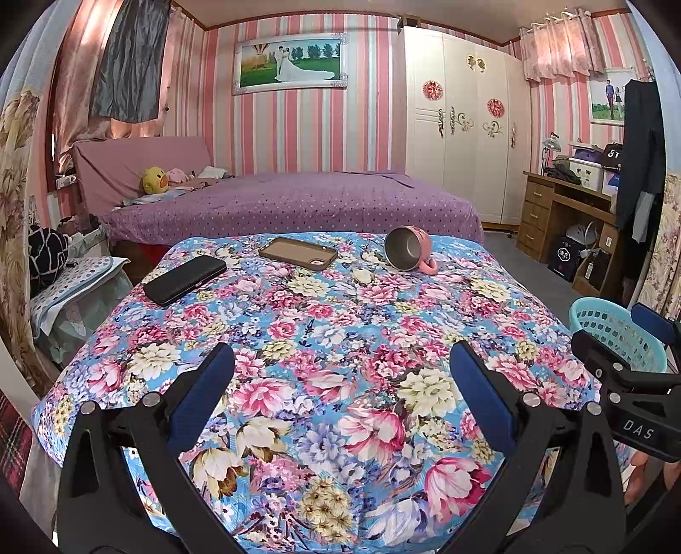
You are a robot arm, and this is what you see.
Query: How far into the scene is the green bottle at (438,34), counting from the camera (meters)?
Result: no green bottle in this image
Query: What distance separates the spot at (505,394) from the camera (meters)?
Result: 0.07
Query: What's the camera's distance to the floral-cloth desk at (323,341) (meters)?
Result: 0.29
Query: How far back from the lens is the spot at (210,120) (meters)?
Result: 2.52
